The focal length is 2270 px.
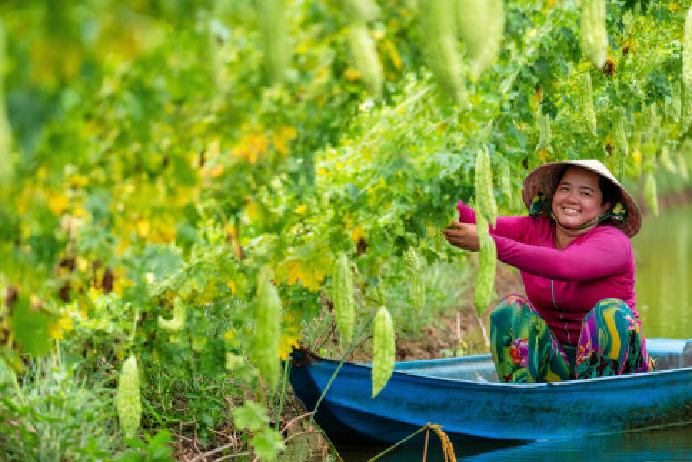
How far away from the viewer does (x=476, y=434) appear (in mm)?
13616

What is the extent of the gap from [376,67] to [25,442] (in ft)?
9.79

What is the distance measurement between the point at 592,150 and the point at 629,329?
139 inches

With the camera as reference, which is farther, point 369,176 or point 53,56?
point 369,176

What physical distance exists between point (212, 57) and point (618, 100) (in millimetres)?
8272

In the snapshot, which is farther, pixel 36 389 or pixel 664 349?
pixel 664 349

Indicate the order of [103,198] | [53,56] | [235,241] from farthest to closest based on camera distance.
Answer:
[235,241] → [103,198] → [53,56]

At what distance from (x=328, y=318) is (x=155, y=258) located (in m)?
6.68

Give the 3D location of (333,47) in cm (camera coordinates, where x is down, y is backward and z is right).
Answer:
(-72, -897, -5)

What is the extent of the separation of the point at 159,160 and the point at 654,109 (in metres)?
9.21

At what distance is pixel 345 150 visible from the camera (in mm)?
11655

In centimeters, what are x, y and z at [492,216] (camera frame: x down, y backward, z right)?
(-7, -1076, 69)

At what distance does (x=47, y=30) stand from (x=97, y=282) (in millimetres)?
4073

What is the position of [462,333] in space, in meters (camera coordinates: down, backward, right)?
(0.96, -21.24, 1.09)

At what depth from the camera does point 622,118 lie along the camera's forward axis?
1577 centimetres

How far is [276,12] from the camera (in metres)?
7.04

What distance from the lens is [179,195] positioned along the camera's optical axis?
860 cm

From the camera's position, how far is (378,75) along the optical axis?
8.27 m

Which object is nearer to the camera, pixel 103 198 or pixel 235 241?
pixel 103 198

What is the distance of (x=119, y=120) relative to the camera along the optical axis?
8.04m

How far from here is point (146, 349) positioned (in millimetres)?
11783

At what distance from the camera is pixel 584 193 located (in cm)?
1379

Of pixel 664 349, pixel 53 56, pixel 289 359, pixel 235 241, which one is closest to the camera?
pixel 53 56
